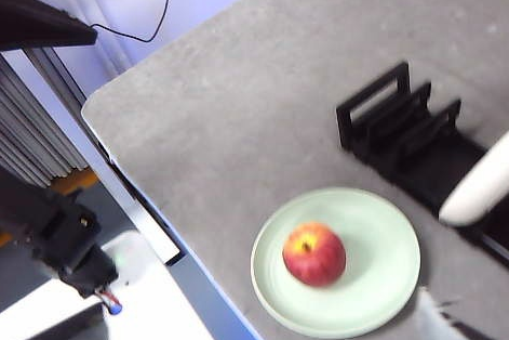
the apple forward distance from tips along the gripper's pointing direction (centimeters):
38
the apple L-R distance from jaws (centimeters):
right by 5
